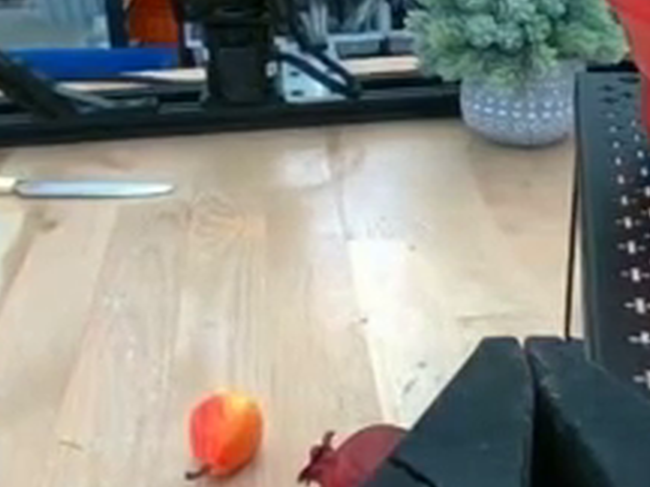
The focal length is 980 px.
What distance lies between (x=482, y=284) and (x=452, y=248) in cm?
4.5

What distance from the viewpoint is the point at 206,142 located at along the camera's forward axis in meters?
0.749

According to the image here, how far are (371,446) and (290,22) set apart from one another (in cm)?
49.0

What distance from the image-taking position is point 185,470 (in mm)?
404

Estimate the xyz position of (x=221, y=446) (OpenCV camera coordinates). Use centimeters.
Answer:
(-4.0, 8.0, 39.3)

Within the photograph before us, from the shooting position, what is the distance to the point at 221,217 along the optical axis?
627 millimetres

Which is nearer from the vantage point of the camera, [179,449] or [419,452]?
[419,452]

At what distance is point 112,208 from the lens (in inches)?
25.48

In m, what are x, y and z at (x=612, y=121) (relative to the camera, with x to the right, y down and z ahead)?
(0.106, -0.045, 0.349)

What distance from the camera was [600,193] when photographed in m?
0.296

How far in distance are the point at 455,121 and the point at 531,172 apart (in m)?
0.115

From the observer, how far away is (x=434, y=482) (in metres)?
0.070

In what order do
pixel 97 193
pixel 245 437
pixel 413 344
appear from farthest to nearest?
pixel 97 193
pixel 413 344
pixel 245 437

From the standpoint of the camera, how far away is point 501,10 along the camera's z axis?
0.637 m

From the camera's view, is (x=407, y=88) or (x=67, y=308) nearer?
(x=67, y=308)

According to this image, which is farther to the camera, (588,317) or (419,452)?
(588,317)

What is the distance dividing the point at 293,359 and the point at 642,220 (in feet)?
0.766

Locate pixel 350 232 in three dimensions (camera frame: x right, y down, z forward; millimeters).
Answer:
(17, -7, 593)

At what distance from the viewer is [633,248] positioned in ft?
0.857

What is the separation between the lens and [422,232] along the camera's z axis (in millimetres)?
587

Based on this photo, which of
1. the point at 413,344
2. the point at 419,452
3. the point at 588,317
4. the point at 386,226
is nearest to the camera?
the point at 419,452

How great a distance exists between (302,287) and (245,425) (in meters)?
0.149
